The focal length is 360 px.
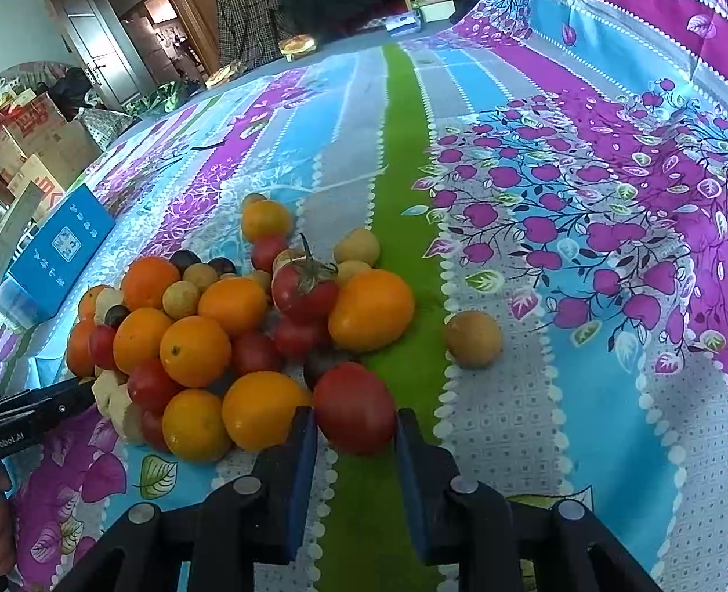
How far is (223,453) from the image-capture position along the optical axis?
14.1cm

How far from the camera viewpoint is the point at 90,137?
1.363 meters

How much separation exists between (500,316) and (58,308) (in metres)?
0.441

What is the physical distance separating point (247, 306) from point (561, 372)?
147 millimetres

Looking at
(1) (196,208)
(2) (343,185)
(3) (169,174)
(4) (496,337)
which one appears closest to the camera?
(4) (496,337)

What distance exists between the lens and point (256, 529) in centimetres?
6.3

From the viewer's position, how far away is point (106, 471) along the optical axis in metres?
0.155

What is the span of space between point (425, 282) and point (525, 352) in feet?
0.209

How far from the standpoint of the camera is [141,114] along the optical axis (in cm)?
87.3

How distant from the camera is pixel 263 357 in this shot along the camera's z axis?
0.534ft

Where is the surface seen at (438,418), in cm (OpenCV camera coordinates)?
(2.9, 4.8, 13.2)

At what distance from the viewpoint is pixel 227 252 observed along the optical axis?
0.260m

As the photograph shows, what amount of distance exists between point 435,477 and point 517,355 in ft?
0.255

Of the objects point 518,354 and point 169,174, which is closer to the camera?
point 518,354

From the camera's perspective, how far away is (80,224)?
13.61 inches

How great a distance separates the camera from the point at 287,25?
132.4 centimetres

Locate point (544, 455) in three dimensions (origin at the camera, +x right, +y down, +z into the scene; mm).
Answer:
(65, 55, 105)

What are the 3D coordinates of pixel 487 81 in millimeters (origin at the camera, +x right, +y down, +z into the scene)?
(150, -264, 359)

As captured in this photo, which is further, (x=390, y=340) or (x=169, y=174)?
(x=169, y=174)

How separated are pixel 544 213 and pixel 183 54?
4567 millimetres

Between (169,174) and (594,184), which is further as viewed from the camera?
(169,174)

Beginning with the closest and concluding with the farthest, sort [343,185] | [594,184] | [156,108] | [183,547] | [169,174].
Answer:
[183,547] → [594,184] → [343,185] → [169,174] → [156,108]

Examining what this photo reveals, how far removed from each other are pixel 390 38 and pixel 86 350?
3.018 ft
